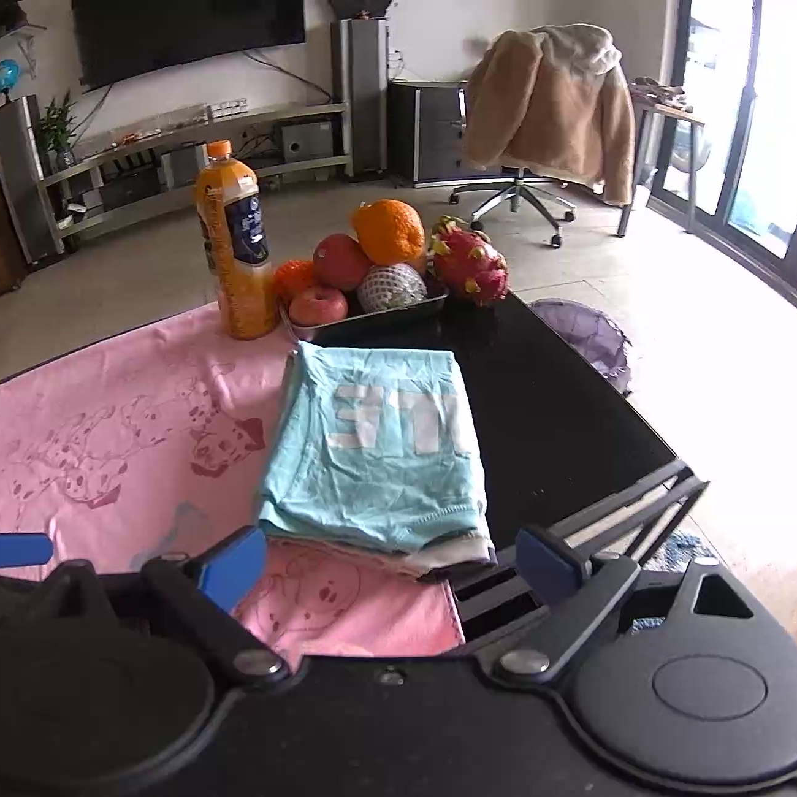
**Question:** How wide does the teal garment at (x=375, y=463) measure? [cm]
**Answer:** Roughly 19.8 centimetres.

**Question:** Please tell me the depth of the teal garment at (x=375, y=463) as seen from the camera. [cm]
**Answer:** Roughly 43.2 centimetres.

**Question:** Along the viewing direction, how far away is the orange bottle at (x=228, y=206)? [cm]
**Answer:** Roughly 51.1 centimetres.

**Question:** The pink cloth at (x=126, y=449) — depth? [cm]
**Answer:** Roughly 51.3 centimetres.

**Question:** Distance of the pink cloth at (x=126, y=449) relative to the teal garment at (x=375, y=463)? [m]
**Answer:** Roughly 0.334 metres.

